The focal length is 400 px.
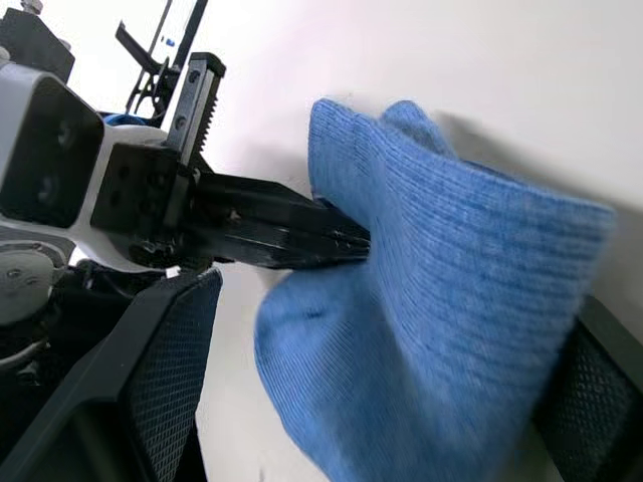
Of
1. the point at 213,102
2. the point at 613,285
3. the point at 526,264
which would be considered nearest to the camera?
the point at 526,264

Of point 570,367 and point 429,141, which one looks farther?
point 429,141

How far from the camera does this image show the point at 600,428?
62 mm

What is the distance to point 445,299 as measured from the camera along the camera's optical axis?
67 millimetres

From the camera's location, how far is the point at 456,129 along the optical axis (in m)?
0.127

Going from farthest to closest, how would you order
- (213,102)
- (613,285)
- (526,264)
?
1. (213,102)
2. (613,285)
3. (526,264)

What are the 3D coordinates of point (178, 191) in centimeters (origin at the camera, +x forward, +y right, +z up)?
(15.0, -5.5, 1.8)

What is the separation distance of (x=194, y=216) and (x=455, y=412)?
12.0 cm

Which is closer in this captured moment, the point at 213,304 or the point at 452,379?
the point at 452,379

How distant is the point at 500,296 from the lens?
0.199 feet

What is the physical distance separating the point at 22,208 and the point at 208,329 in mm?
69

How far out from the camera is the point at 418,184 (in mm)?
69

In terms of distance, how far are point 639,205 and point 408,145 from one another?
0.051m

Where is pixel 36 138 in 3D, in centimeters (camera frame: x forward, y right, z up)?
(10.9, -8.0, 2.9)

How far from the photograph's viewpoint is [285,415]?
113mm

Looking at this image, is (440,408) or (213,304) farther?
(213,304)

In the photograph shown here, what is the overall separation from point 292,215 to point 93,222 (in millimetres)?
70

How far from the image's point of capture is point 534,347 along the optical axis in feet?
0.208

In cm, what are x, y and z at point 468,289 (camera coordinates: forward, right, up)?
(6.4, 2.4, -0.8)

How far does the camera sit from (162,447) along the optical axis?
68mm

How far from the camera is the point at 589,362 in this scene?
6.3cm

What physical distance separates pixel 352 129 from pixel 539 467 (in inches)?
3.48

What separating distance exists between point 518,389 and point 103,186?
137 millimetres
